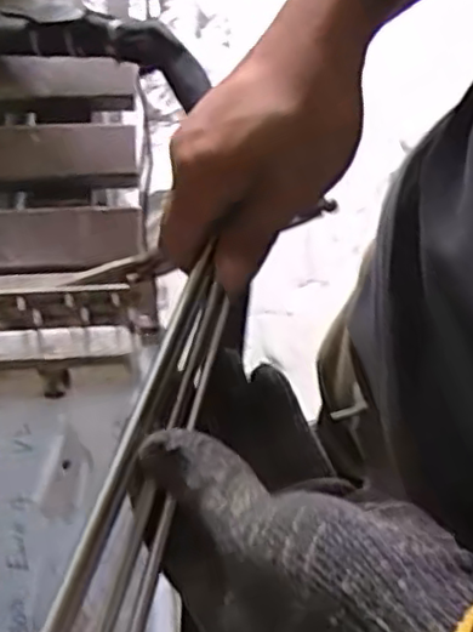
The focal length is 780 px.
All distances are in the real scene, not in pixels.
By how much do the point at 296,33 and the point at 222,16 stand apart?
1.50 m

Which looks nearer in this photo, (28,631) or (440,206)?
(440,206)

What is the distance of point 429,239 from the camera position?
0.34 m

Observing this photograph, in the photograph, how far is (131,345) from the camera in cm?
54.6

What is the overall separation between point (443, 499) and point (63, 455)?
0.25 m

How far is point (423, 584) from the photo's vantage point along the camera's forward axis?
320 mm

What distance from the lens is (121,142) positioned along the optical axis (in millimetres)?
607

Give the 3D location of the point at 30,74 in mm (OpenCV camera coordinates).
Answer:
(-170, -199, 617)

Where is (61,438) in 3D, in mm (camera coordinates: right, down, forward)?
(-117, 79, 531)

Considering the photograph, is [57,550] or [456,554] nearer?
[456,554]

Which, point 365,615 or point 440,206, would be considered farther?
point 440,206

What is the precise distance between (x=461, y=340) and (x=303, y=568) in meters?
0.11

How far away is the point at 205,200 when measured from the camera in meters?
0.37

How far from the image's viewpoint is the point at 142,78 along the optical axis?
576 millimetres

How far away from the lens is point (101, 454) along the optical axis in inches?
20.89

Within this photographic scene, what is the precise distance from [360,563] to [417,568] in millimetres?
26

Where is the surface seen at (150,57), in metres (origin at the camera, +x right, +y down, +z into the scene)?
(-0.064, -0.193, 0.561)

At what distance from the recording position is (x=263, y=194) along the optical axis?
0.37 m

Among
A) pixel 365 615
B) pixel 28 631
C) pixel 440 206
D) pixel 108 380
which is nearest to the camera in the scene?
pixel 365 615

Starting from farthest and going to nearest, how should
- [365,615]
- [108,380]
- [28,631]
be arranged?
[108,380]
[28,631]
[365,615]

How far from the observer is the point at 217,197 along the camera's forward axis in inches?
14.58

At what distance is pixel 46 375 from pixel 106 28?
0.26m

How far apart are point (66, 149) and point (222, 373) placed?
0.29 m
